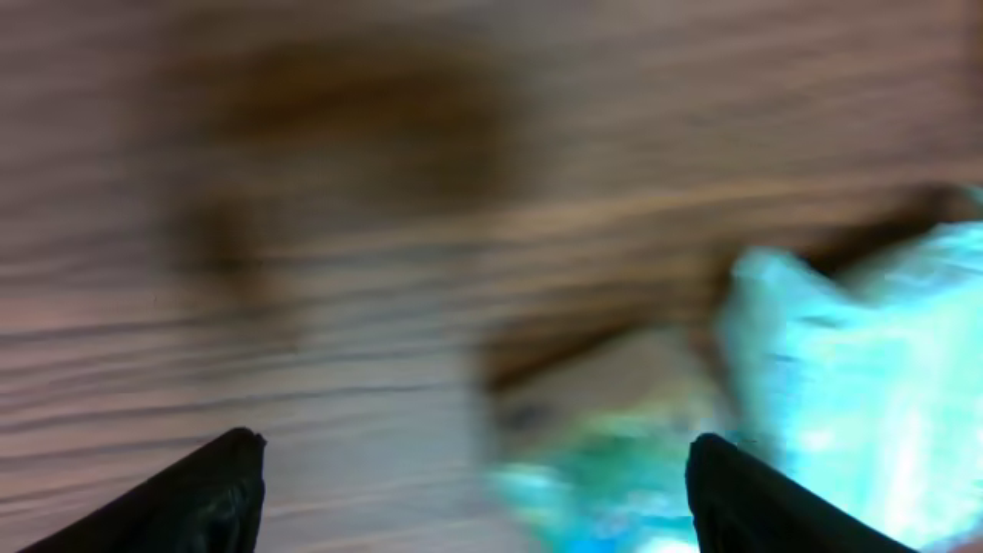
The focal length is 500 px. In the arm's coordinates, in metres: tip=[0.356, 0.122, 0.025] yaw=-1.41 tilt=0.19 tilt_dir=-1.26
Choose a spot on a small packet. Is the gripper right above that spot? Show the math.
Small packet: pixel (602, 421)
Where the gripper would land: (463, 367)
Offset right in the image: about 0.032 m
Offset up in the image: about -0.009 m
Image right, in the arm's axes = (cos(yaw), sin(yaw)) = (cos(-1.41), sin(-1.41)) = (0.160, -0.987)
Image up, in the arm's axes = (-sin(yaw), cos(yaw)) = (0.987, 0.160)
Move = offset right * image right + offset up * image up = 0.032 * (0.160, -0.987) + (-0.009) * (0.987, 0.160) = (-0.004, -0.033) m
New position = tip + move = (0.356, 0.122) + (-0.004, -0.033) = (0.352, 0.089) m
Length of the move = sqrt((-0.004)^2 + (-0.033)^2) = 0.033 m
Lined up (within 0.02 m)? 0.033 >= 0.02, so no
